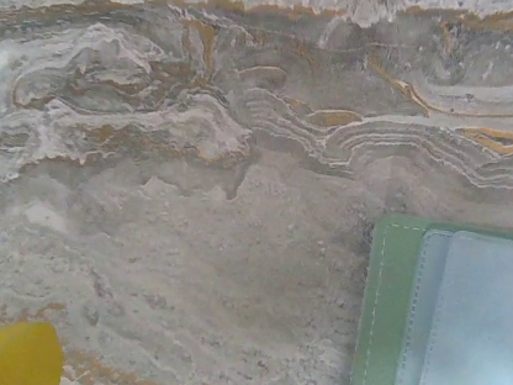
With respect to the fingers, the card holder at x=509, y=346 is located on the right.
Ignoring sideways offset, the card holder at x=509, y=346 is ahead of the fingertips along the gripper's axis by 3.9 centimetres.
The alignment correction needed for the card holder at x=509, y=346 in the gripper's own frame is 6.3 centimetres right and 3.8 centimetres down.
